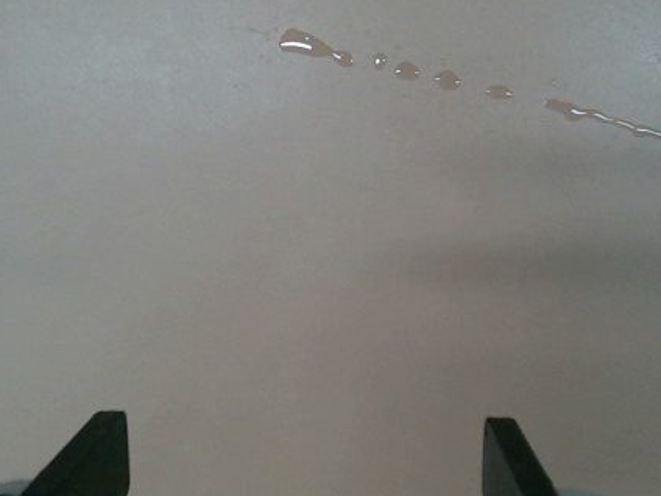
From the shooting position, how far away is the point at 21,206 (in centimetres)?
57.9

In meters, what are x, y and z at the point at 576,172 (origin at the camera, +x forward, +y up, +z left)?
(0.539, 0.069, -0.223)

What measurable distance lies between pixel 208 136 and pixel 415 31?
0.21 m

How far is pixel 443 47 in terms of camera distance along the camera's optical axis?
1.708 ft

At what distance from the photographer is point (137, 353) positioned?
0.61 m

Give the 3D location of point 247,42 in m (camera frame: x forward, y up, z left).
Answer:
(0.530, 0.182, 0.074)

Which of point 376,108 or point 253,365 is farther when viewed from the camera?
point 253,365

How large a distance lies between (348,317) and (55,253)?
29.0 centimetres

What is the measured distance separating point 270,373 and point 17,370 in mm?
258

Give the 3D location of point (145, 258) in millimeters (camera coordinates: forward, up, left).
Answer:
(584, -9, 177)

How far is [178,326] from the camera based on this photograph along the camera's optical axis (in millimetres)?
599

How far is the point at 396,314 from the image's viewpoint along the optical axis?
582 mm

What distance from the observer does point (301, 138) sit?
54.7 centimetres

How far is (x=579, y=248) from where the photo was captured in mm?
556

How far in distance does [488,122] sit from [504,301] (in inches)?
6.68

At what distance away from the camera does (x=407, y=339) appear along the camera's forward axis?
58.7 cm

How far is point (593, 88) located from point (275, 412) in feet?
1.41

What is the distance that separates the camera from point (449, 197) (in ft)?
1.81

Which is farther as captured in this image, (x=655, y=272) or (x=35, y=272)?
(x=35, y=272)

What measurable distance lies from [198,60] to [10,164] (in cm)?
20.7

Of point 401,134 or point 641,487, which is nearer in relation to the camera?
point 401,134
